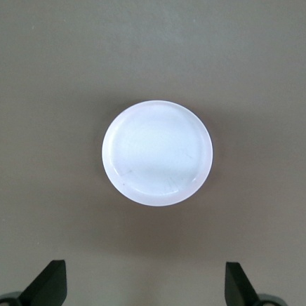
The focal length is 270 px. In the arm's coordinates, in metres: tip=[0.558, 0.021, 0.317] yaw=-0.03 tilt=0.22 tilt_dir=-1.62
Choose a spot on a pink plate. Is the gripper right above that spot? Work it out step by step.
Pink plate: at (157, 153)
Spot straight below the gripper: (158, 143)
Gap right in the image ≈ -0.001 m
Gap up in the image ≈ -0.017 m
Image right, in the arm's axes = (cos(yaw), sin(yaw)) = (cos(-0.03), sin(-0.03)) = (1.000, -0.030)
Image up, in the arm's axes = (-sin(yaw), cos(yaw)) = (0.030, 1.000)
Move = gap right · image right + gap up · image up = -0.001 · (1.000, -0.030) + (-0.017) · (0.030, 1.000) = (-0.002, -0.017) m
New position = tip + move = (0.558, 0.021) + (-0.002, -0.017) = (0.556, 0.004) m
Distance to move = √((-0.002)² + (-0.017)²) = 0.017 m
Lined up (within 0.02 m)? 0.017 < 0.02, so yes
